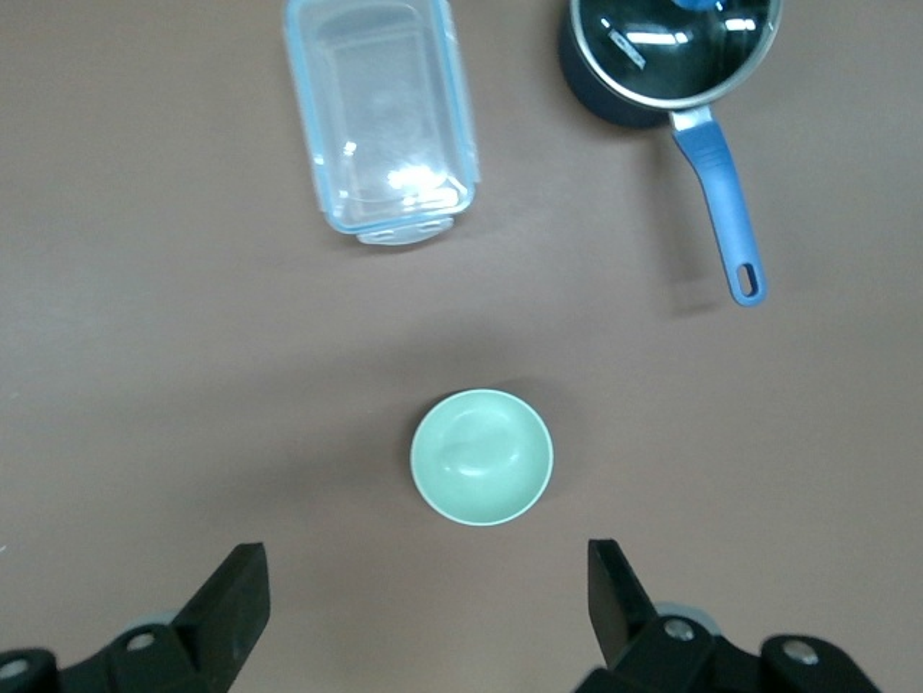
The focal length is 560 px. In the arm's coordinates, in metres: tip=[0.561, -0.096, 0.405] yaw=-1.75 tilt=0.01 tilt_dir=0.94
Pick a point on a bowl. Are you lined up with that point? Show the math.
Bowl: pixel (482, 454)
Spot straight below the gripper: (453, 361)
Offset right in the image ≈ 0.029 m
Offset up in the image ≈ -0.098 m
Image right, in the arm's axes = (cos(yaw), sin(yaw)) = (cos(-1.75), sin(-1.75)) = (-0.178, -0.984)
Image up, in the arm's axes = (-sin(yaw), cos(yaw)) = (0.984, -0.178)
Move = offset right × image right + offset up × image up = 0.029 × (-0.178, -0.984) + (-0.098) × (0.984, -0.178) = (-0.102, -0.011) m
Goal = tip + move = (0.561, -0.096) + (-0.102, -0.011) = (0.459, -0.107) m
Length of the move = √((-0.102)² + (-0.011)²) = 0.103 m
Lined up (within 0.02 m)? 0.103 ≥ 0.02, so no
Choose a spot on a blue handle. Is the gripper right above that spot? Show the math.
Blue handle: pixel (703, 143)
Spot straight below the gripper: (453, 361)
Offset right in the image ≈ 0.216 m
Offset up in the image ≈ 0.196 m
Image right, in the arm's axes = (cos(yaw), sin(yaw)) = (cos(-1.75), sin(-1.75)) = (-0.178, -0.984)
Image up, in the arm's axes = (-sin(yaw), cos(yaw)) = (0.984, -0.178)
Move = offset right × image right + offset up × image up = 0.216 × (-0.178, -0.984) + 0.196 × (0.984, -0.178) = (0.154, -0.247) m
Goal = tip + move = (0.561, -0.096) + (0.154, -0.247) = (0.715, -0.343) m
Length of the move = √(0.154² + (-0.247)²) = 0.291 m
Lined up (within 0.02 m)? 0.291 ≥ 0.02, so no
